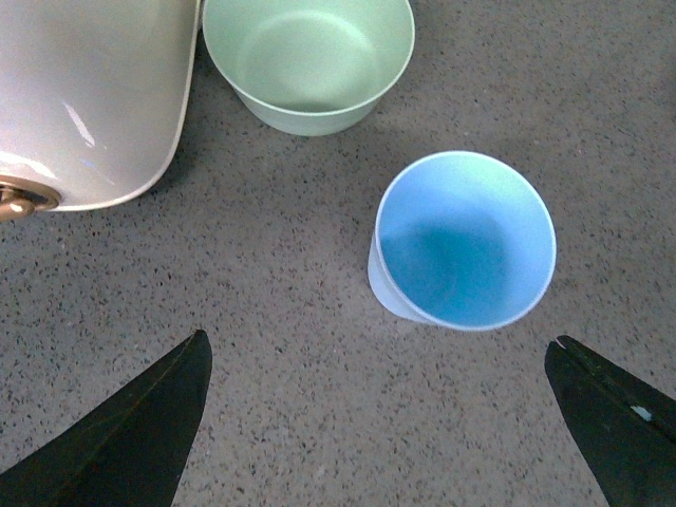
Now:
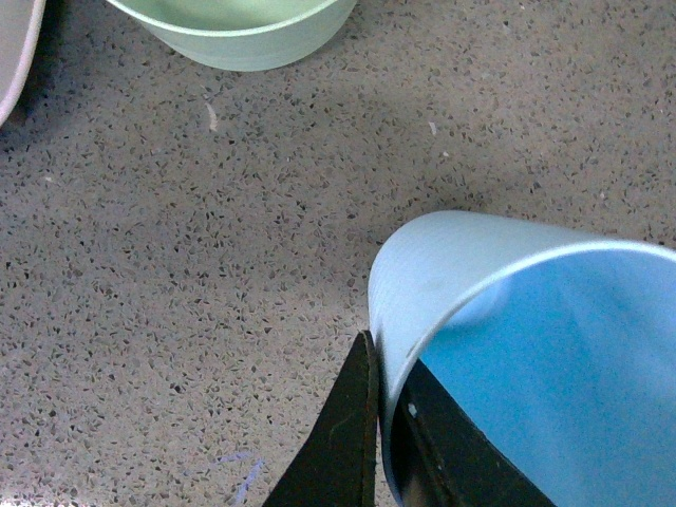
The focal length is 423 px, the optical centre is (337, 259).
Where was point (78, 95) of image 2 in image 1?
[200, 155]
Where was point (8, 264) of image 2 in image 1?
[157, 269]
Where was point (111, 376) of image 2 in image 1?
[233, 344]
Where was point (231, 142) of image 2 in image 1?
[305, 181]
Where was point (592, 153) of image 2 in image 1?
[541, 180]
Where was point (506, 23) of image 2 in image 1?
[476, 101]
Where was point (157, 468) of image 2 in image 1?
[270, 407]
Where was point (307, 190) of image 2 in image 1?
[359, 211]
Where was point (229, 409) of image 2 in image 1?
[318, 362]
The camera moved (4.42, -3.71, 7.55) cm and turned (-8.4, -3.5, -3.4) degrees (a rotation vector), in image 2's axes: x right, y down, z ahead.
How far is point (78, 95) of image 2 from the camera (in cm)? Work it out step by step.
Same point in image 1: (200, 155)
Lens distortion: small
With the camera's turn undone = (200, 155) rotated by (8.4, 3.5, 3.4) degrees = (230, 81)
Shift in x = 230 - 78 = 152 px
Pixels from centre = 230 - 337 = -107 px
Depth = (focal length * move right - pixels from centre * move ahead) / shift = (423 * 4.42 - (-107) * 7.55) / 152 = (1869.66 - (-807.85)) / 152 = 2677.51 / 152 = 17.6 cm
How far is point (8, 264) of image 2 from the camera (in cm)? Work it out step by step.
Same point in image 1: (157, 269)
Lens distortion: small
With the camera's turn undone = (157, 269) rotated by (8.4, 3.5, 3.4) degrees = (187, 197)
Shift in x = 187 - 8 = 179 px
Pixels from centre = 187 - 337 = -150 px
Depth = (focal length * move right - pixels from centre * move ahead) / shift = (423 * 4.42 - (-150) * 7.55) / 179 = (1869.66 - (-1132.5)) / 179 = 3002.16 / 179 = 16.8 cm
